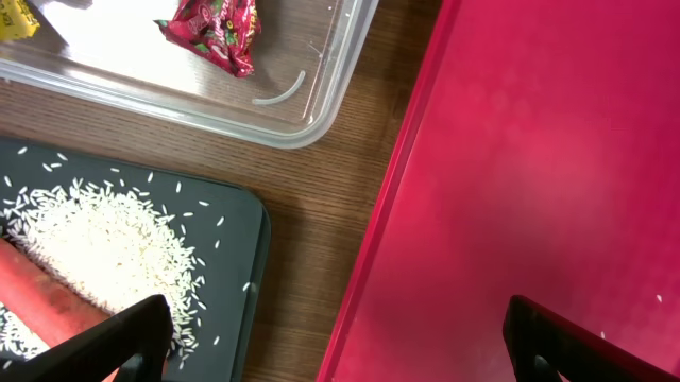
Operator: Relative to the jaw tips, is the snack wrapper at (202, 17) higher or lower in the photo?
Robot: In the photo, the snack wrapper at (202, 17) appears higher than the jaw tips.
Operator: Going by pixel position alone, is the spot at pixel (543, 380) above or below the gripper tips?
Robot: The spot at pixel (543, 380) appears below the gripper tips in the shot.
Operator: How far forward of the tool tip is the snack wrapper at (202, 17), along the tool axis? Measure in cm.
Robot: The snack wrapper at (202, 17) is 13.2 cm ahead.
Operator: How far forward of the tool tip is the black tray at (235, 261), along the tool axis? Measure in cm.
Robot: The black tray at (235, 261) is 11.8 cm ahead.
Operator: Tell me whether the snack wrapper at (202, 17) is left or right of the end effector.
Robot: Confirmed: left.
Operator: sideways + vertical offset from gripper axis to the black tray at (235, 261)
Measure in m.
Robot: Shift 0.071 m left and 0.073 m down.
